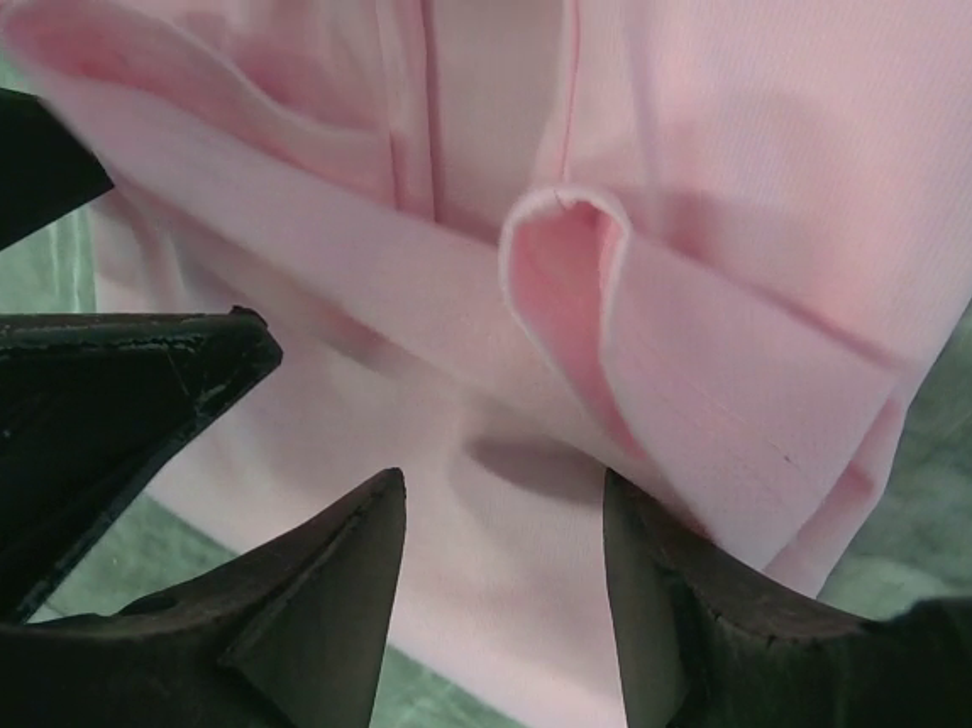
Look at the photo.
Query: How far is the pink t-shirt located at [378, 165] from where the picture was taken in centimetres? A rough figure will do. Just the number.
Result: 15
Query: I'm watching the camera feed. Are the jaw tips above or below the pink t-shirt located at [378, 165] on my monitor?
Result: below
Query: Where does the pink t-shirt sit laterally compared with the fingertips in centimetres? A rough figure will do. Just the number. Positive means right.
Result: -3
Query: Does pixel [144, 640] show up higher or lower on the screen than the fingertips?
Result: lower
